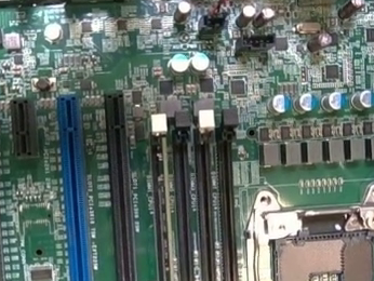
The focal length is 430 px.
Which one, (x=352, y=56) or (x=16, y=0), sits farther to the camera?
(x=352, y=56)

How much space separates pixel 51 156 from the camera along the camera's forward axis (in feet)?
0.628

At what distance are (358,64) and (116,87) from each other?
0.381ft

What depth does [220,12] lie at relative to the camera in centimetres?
18.3

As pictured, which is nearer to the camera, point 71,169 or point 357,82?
point 71,169

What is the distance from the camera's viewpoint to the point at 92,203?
193 mm

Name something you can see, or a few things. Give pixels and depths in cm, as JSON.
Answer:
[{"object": "ram", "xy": [167, 234], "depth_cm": 19.6}]

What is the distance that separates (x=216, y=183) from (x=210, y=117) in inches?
1.39

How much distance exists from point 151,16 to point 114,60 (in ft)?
0.088

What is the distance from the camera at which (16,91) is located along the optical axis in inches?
7.48

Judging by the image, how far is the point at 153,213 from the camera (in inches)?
7.74

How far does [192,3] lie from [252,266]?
0.126m

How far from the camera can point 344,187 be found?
0.688ft

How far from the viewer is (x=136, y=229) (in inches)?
7.70

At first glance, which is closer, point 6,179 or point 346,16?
point 6,179

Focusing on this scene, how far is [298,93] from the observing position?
0.683ft

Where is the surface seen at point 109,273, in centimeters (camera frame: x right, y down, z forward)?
(-3.6, 6.2, 19.3)

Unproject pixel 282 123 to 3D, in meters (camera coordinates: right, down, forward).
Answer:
(0.045, -0.008, 0.207)
